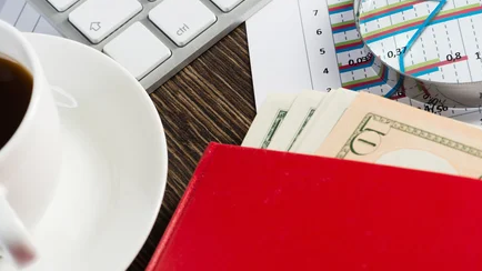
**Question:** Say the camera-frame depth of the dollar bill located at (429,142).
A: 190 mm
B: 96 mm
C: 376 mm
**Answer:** C: 376 mm

